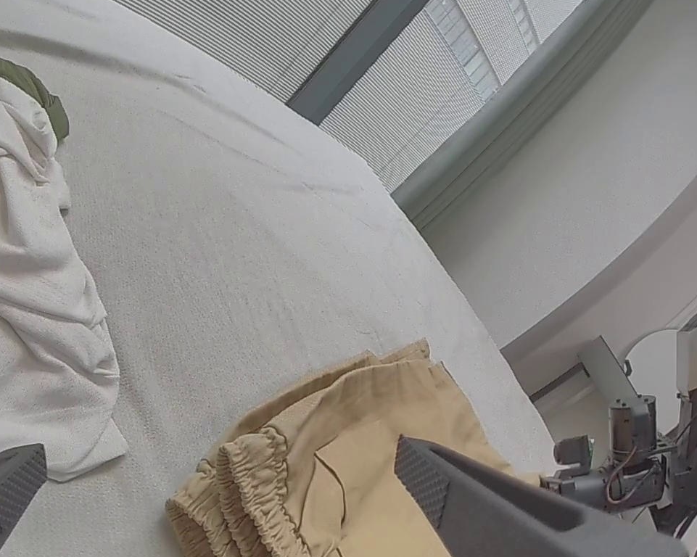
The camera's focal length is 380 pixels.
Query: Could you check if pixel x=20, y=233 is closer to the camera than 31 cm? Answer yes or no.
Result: yes
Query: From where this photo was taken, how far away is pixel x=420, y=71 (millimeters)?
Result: 1538 mm
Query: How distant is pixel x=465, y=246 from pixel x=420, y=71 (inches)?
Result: 38.3 in
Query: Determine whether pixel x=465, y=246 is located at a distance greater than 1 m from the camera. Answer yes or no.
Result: yes
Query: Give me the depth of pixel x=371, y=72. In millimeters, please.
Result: 1395 mm
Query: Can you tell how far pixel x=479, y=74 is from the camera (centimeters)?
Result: 171.6 cm
